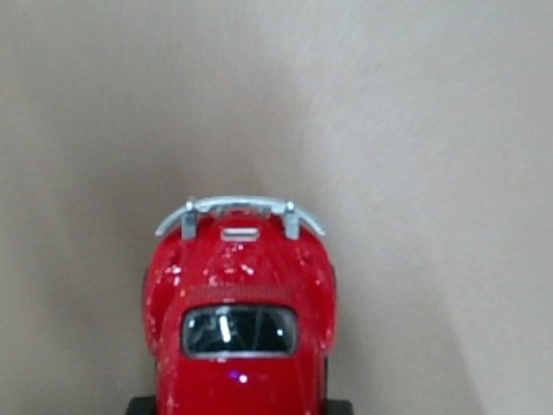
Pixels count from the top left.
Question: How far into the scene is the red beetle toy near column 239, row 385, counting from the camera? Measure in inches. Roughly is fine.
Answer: That's 5 inches.

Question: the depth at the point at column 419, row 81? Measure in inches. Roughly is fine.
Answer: It's about 9 inches away.

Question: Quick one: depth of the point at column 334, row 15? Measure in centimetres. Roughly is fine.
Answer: Roughly 22 centimetres.

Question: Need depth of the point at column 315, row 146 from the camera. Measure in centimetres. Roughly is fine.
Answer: I'd say 23 centimetres.

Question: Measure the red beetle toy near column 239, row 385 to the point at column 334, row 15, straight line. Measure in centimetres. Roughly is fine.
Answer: Approximately 14 centimetres.

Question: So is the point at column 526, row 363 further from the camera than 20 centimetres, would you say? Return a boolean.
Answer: true

